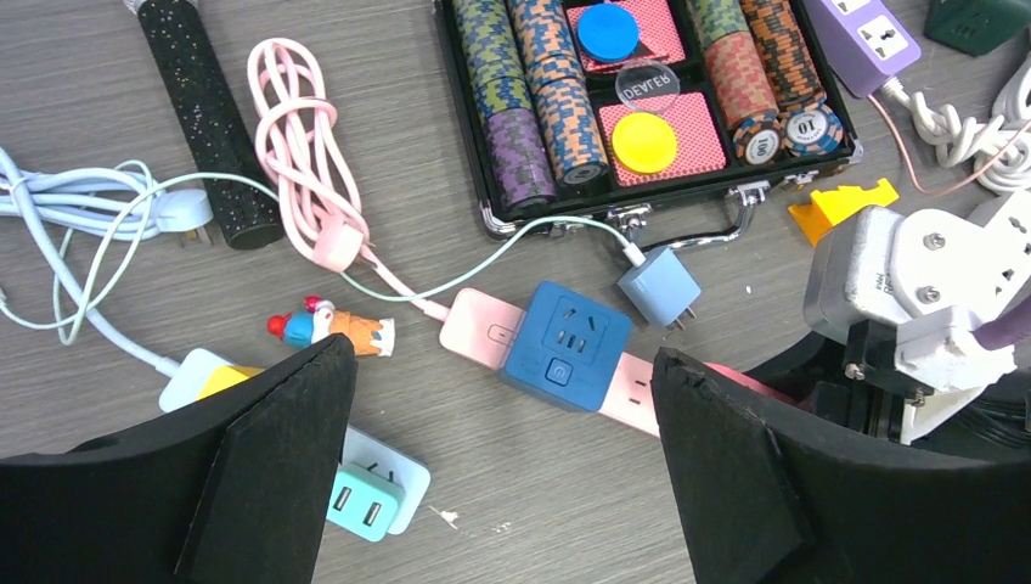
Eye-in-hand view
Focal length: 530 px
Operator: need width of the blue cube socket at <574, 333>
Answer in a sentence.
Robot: The span of the blue cube socket at <574, 333> from edge to edge is 0.058 meters.
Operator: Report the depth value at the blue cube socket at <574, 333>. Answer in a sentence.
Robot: Seen from the camera, the blue cube socket at <574, 333> lies at a depth of 0.296 meters.
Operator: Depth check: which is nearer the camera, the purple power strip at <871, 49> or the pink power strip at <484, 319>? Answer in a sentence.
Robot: Comparing how far the purple power strip at <871, 49> and the pink power strip at <484, 319> are from the camera, the nearer is the pink power strip.
